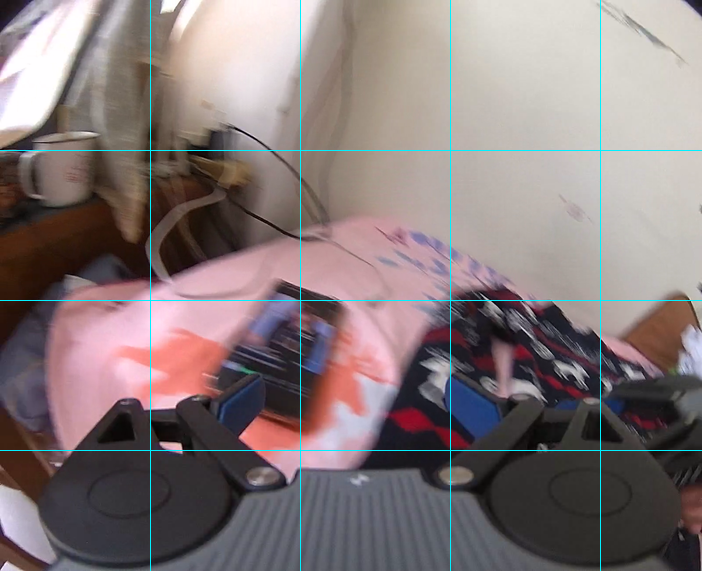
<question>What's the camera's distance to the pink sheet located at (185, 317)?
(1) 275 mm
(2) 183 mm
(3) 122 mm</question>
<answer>1</answer>
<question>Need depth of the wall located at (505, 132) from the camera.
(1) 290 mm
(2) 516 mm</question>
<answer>2</answer>
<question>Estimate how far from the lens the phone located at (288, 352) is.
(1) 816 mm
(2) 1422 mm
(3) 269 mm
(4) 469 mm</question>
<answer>3</answer>
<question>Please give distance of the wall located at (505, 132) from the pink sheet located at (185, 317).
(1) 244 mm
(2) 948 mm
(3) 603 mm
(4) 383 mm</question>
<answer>3</answer>
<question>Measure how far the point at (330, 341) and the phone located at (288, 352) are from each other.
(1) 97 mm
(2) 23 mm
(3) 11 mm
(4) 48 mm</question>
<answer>4</answer>
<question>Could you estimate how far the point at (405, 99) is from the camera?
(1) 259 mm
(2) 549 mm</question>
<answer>2</answer>
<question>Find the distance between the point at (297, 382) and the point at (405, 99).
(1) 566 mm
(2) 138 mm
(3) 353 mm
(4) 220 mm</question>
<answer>1</answer>
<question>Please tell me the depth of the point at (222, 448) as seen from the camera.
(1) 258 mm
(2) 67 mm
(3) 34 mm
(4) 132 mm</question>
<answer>2</answer>
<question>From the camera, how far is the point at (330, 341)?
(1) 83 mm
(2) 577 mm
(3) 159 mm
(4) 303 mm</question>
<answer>4</answer>
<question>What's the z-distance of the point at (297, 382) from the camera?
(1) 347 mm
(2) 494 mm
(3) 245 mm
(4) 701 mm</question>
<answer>3</answer>
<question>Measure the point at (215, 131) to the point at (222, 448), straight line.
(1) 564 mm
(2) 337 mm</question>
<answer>1</answer>
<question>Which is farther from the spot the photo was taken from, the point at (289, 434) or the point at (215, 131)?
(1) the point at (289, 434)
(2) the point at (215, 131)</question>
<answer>2</answer>
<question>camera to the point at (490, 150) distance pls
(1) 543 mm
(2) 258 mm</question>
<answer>1</answer>
